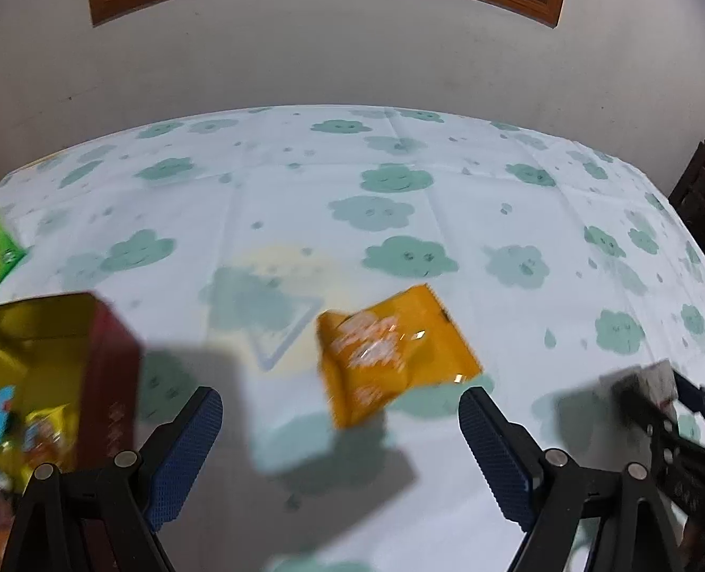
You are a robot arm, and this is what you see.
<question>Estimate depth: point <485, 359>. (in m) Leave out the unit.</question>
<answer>0.185</answer>
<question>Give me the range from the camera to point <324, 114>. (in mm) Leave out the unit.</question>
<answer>371</answer>
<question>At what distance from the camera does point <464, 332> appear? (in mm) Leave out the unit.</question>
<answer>195</answer>
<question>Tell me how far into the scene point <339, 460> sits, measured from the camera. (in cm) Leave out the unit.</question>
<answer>14.5</answer>
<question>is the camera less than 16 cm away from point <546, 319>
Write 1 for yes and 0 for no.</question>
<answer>0</answer>
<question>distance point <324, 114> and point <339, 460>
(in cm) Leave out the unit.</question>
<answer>37.9</answer>
